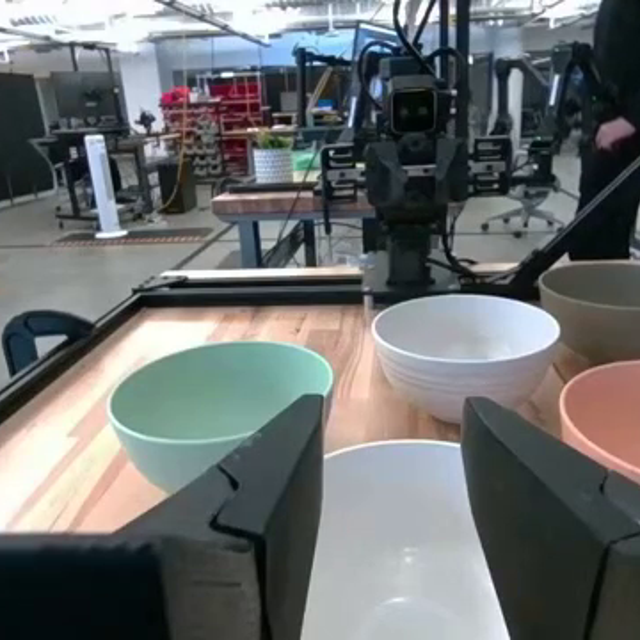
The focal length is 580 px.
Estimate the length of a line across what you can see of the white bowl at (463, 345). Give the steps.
Physical size ≈ 12.7 cm
Opposite edges: (379, 358), (552, 358)
Size in the image = 552 - 379 = 173 px
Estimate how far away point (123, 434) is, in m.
0.33
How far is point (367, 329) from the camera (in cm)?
67.1
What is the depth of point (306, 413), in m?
0.10
